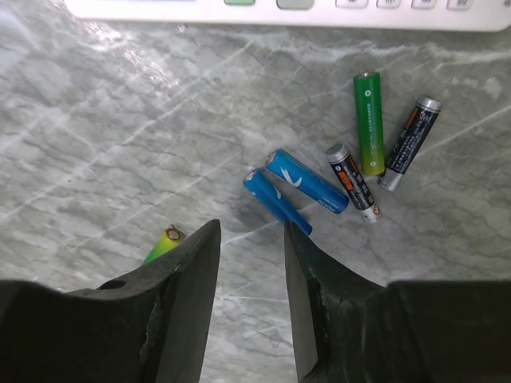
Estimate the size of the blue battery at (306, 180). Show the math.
Actual span ≈ 4.3 cm
Endpoints: (270, 155), (345, 208)
Span in pixels = √((345 - 270)² + (208 - 155)²) = 92 px
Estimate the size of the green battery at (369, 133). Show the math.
Actual span ≈ 4.3 cm
Endpoints: (366, 72), (372, 174)
Span in pixels = √((372 - 366)² + (174 - 72)²) = 102 px
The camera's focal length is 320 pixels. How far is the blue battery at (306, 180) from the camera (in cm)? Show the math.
Distance from the camera = focal length × actual span / span in pixels = 320 × 4.3 / 92 = 15.0 cm
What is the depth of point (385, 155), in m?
0.144
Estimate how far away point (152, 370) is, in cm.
7.0
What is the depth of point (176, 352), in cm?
8.0
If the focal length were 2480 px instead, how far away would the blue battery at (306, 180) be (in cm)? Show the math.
Distance from the camera = focal length × actual span / span in pixels = 2480 × 4.3 / 92 = 115.9 cm
